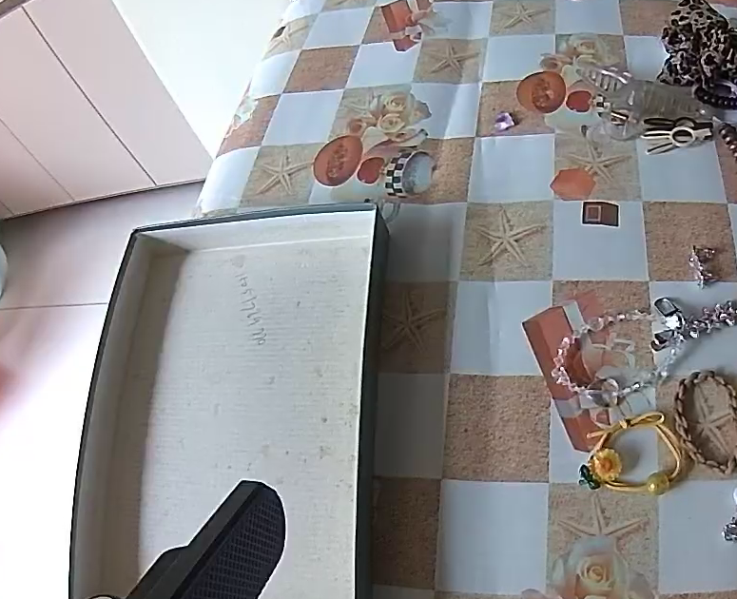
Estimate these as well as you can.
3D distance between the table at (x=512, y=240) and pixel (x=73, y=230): 138.1 cm
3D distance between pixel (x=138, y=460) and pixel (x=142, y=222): 106.4 cm
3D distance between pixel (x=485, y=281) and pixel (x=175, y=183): 106.4 cm
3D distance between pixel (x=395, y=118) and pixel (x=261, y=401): 25.5 cm
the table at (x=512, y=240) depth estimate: 39.4 cm
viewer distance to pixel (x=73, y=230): 143.0 cm
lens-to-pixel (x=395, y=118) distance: 48.1 cm
